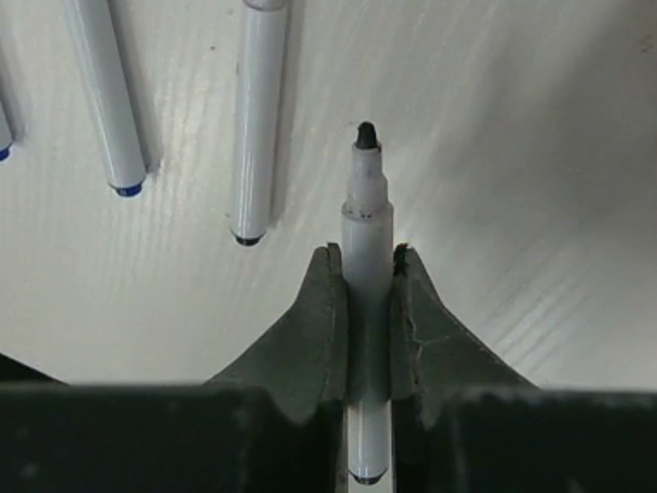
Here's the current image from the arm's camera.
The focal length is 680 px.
depth of pixel (494,109)	13.3 cm.
nearer the camera, pixel (594,19) or pixel (506,183)	Pixel (594,19).
how much farther pixel (302,174) is than pixel (378,216)	5.4 cm.
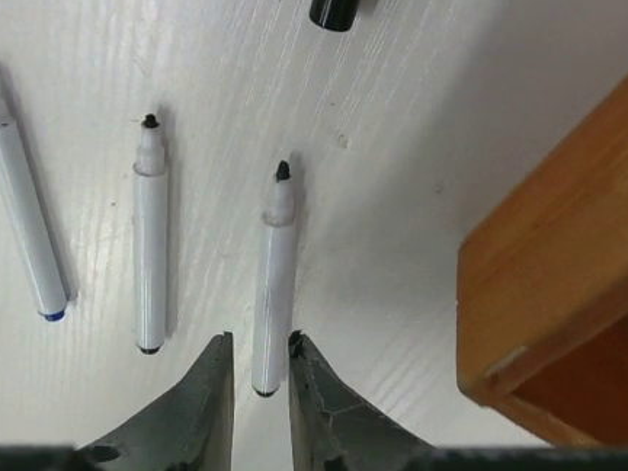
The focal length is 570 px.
depth of pixel (329,358)	18.0 cm.
nearer the camera, pixel (32,258) or pixel (540,21)	Pixel (540,21).
how much farther pixel (160,371) is than pixel (509,55)	8.2 cm.
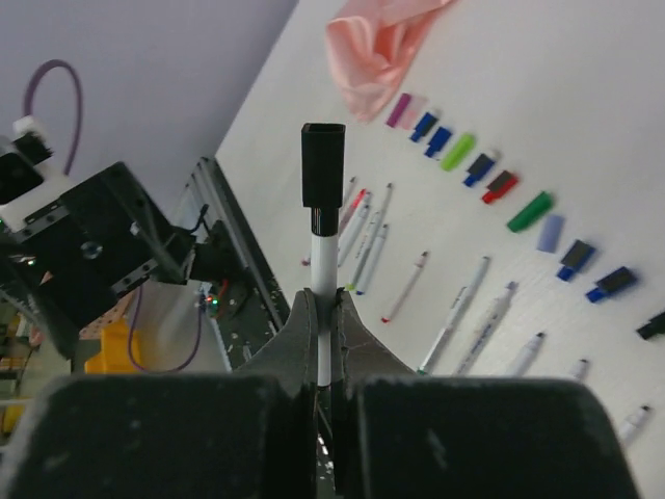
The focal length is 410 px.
depth of pixel (419,55)	48.2 cm.
nearer the camera, pixel (256,324) or pixel (605,272)	Pixel (605,272).
how much farther pixel (349,94) is than pixel (71,243)	15.8 cm.
